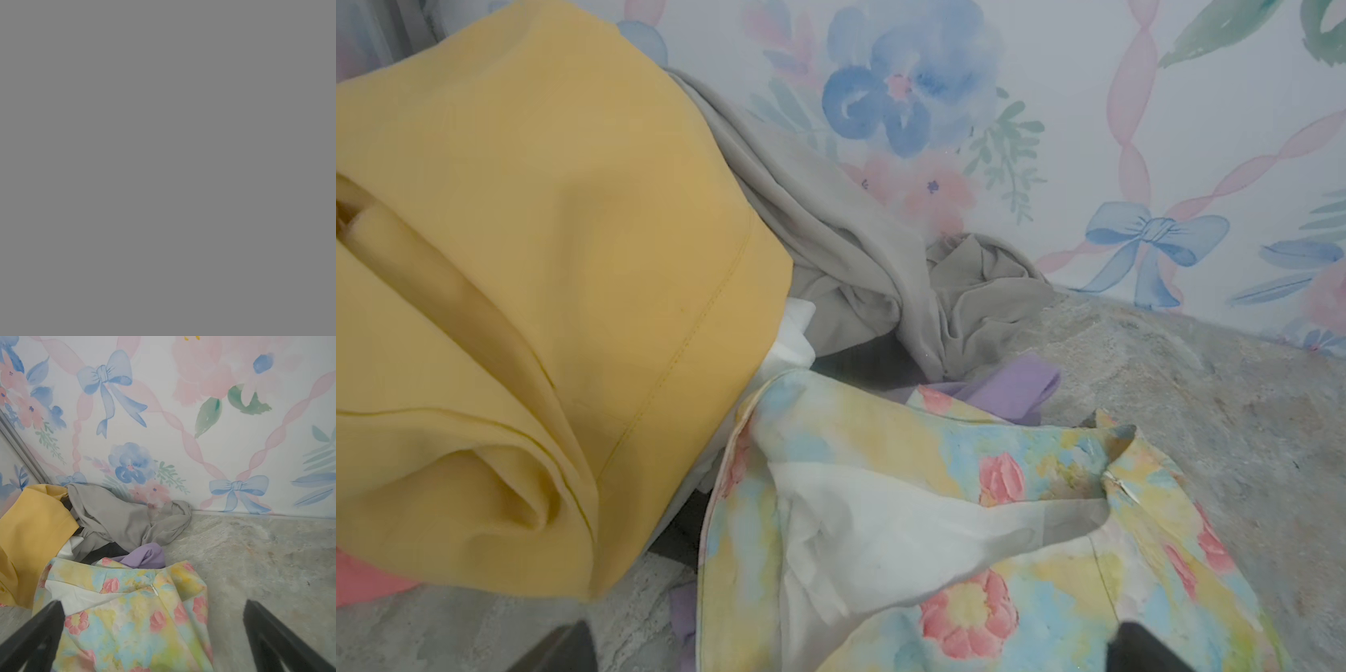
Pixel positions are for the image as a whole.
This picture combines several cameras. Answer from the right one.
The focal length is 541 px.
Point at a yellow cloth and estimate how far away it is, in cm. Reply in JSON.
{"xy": [466, 317], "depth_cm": 21.4}
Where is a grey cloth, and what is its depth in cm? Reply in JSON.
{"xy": [838, 240], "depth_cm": 34.2}
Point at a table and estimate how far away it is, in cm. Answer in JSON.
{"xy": [1340, 517], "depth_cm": 48.6}
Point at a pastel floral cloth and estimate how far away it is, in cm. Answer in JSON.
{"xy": [1032, 625], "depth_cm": 26.3}
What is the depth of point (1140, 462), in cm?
34.0
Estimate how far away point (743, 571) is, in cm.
25.4
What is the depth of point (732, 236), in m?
0.279
